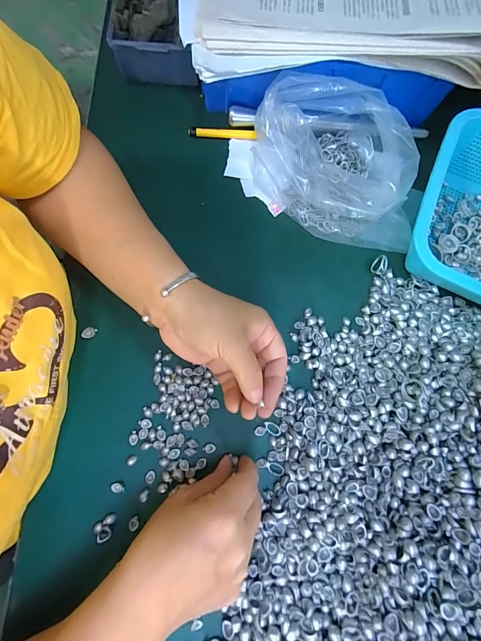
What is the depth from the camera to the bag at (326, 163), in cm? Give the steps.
Edge pixels: (336, 78), (336, 243)
Actual span across the view: about 17.2 cm
Span in the image = 243 - 78 = 165 px
Focal length: about 320 px
Depth = focal length * actual span / span in the image = 320 * 17.2 / 165 = 33.4 cm
